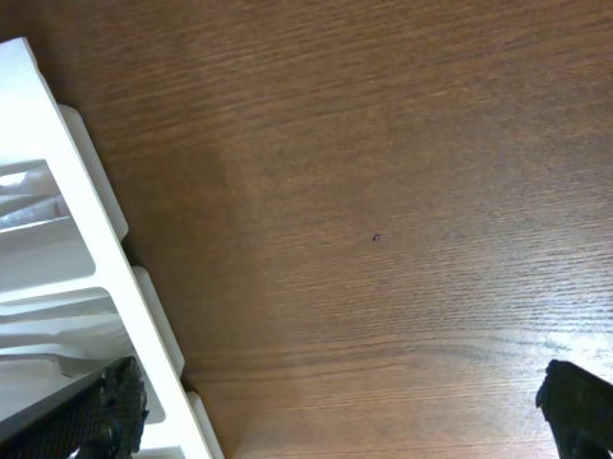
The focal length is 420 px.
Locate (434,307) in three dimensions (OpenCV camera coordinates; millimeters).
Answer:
(82, 50, 258)

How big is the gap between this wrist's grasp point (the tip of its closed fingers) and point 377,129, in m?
0.164

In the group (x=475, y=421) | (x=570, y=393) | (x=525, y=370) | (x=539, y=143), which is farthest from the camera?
(x=475, y=421)

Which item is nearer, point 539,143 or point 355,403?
point 539,143

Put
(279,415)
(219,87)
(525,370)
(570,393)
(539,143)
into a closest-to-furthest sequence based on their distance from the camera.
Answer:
(570,393) → (539,143) → (219,87) → (525,370) → (279,415)

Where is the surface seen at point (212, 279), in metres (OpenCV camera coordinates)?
(-0.061, 0.033, 0.282)

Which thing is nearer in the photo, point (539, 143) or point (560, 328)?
point (539, 143)

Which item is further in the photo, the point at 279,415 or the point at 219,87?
the point at 279,415

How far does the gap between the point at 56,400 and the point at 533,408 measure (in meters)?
0.294

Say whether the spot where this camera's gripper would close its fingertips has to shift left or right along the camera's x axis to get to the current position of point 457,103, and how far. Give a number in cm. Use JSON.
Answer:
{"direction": "right", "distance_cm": 7.3}

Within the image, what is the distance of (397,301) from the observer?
0.261 metres

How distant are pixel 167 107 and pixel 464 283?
0.205 m

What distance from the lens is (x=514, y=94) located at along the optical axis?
208mm

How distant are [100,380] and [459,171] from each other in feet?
0.658

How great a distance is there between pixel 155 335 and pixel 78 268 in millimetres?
59

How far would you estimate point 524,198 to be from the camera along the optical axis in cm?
22.4

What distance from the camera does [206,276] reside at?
281 mm

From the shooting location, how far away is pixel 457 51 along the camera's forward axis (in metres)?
0.206

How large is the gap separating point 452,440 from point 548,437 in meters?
0.066

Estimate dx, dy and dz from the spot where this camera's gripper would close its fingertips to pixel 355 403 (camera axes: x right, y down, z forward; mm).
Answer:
(28, 91, 201)

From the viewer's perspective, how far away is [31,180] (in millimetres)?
272

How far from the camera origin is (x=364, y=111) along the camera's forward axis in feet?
0.740

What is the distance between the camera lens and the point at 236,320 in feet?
0.948

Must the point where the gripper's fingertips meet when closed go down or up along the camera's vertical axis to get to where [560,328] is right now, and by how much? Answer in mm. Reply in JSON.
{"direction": "down", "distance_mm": 28}

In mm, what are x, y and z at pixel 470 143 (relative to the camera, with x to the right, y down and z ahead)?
(90, -47, 220)

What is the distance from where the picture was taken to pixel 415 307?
10.27 inches

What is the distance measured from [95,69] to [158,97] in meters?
0.040
